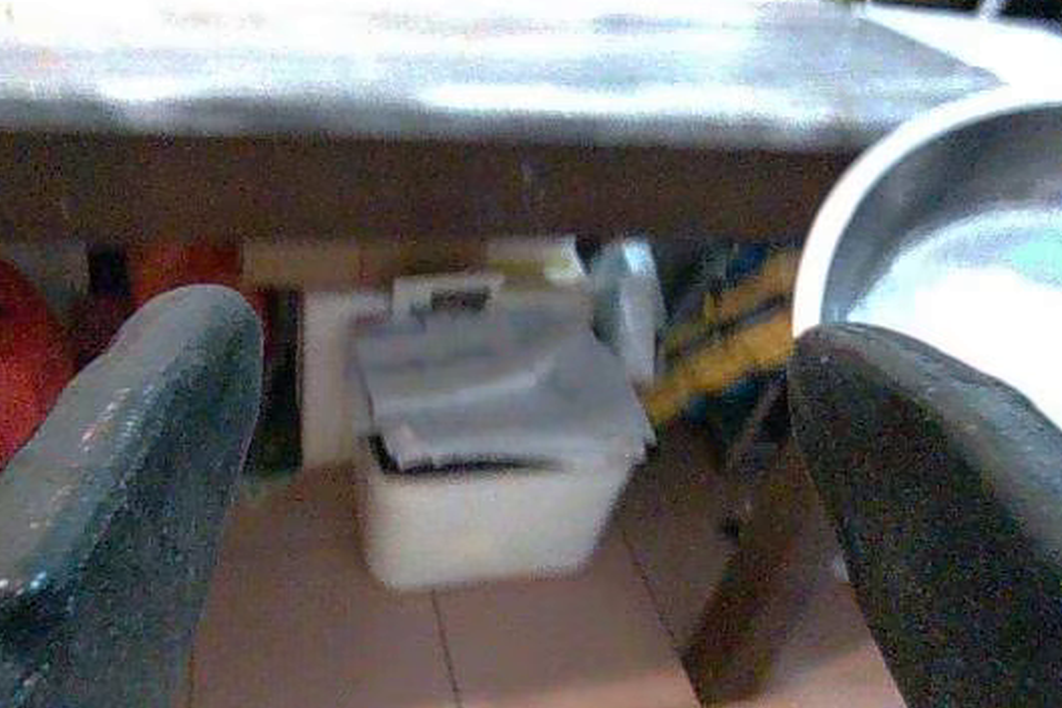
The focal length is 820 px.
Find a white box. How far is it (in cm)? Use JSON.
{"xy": [435, 527], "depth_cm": 89.4}
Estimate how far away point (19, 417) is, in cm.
59.0
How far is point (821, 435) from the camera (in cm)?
9.5
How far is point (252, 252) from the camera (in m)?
0.906
